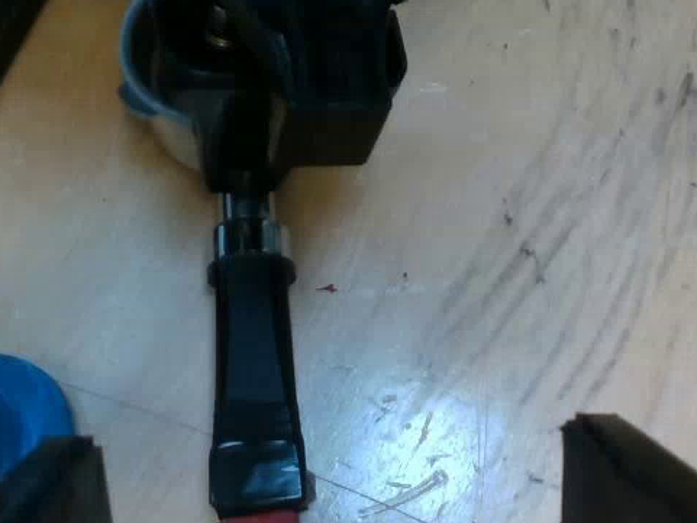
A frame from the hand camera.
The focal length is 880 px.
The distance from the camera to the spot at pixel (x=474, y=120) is 11.3 in.
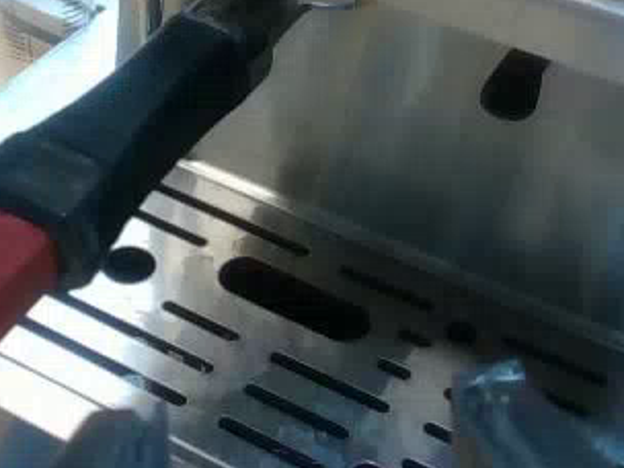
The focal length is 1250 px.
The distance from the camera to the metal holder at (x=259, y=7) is 11.6 in.
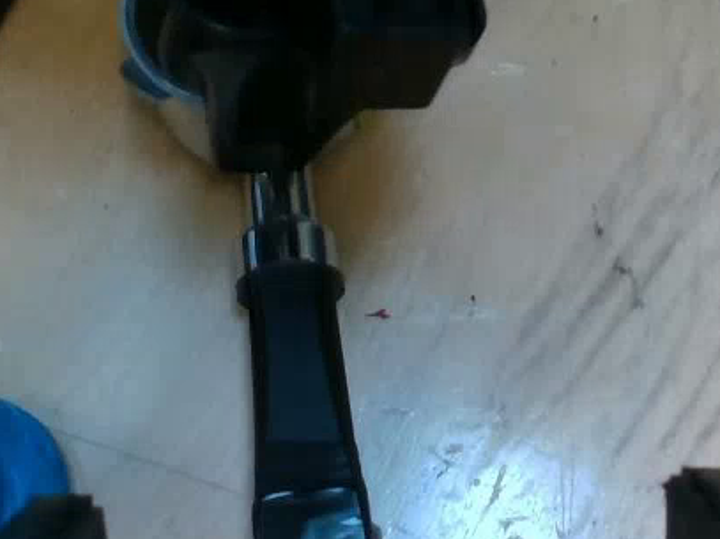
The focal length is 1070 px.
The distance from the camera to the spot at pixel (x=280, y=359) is 9.6 in.
